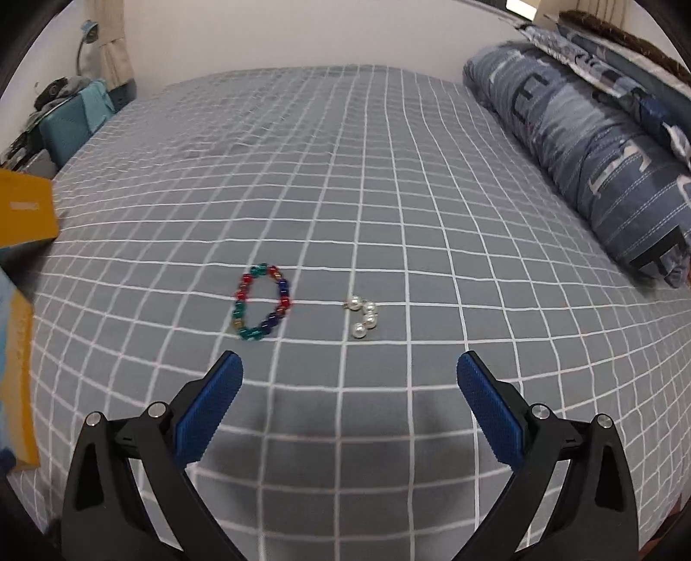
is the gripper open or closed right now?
it's open
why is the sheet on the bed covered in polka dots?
it isn't, the sheet is grey with a white grid of lines.
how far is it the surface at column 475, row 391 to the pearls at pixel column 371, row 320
roughly 12.0 centimetres
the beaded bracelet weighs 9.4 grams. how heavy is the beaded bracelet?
9.4 grams
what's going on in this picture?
a black gripper with blue pads is over a bed with a grey and white checked sheet, where a ring of colourful beads and a few pearly white beads are lying, with folded bedding off to the right.
